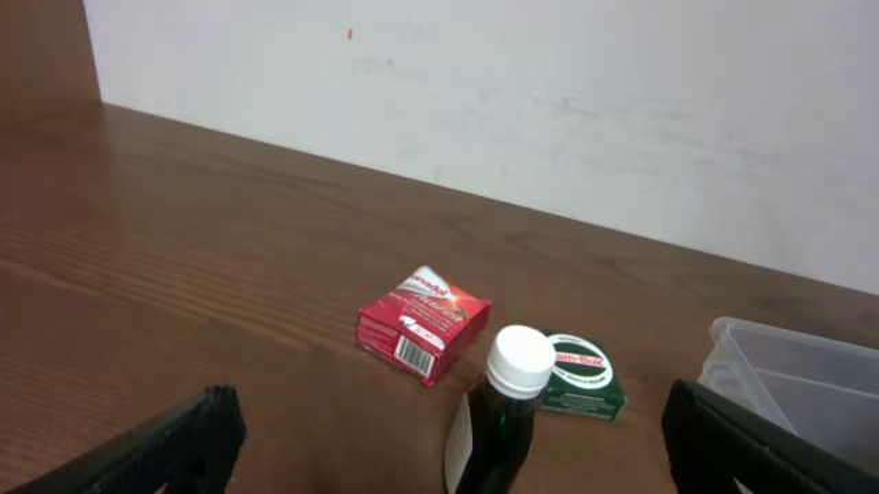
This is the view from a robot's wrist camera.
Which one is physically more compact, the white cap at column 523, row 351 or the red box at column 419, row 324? The white cap.
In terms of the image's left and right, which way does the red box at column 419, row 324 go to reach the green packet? Right.
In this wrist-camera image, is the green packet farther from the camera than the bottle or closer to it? Farther.
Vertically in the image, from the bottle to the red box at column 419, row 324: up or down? Up.
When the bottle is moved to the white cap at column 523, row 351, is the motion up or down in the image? Up.
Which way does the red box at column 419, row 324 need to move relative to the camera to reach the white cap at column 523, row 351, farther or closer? Closer.
